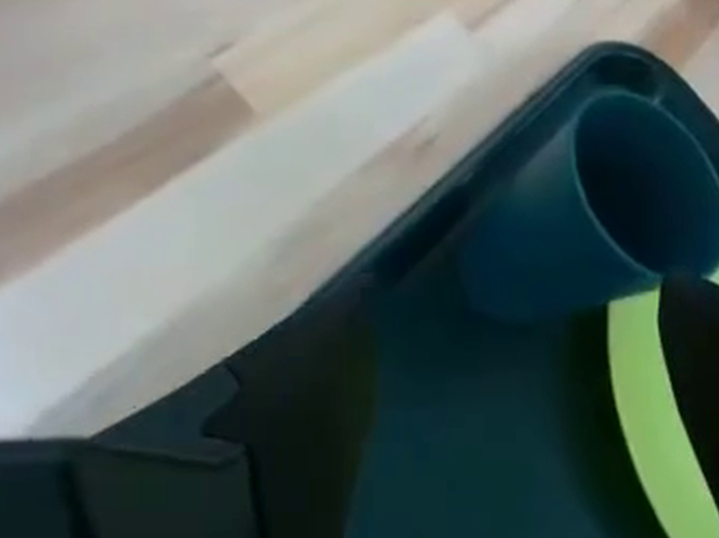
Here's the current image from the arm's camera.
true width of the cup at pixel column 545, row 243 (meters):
0.068
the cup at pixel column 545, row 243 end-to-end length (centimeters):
11.2
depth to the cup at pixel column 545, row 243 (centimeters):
27.0
